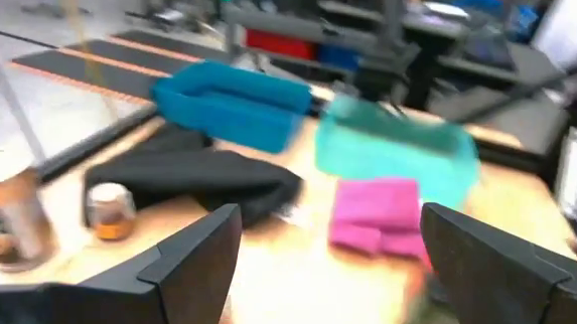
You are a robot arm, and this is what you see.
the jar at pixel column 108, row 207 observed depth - 35 centimetres
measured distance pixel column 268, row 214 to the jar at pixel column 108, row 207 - 19 centimetres
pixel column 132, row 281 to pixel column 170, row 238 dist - 2 centimetres
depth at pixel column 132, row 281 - 6 centimetres
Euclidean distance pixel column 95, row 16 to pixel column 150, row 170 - 486 centimetres
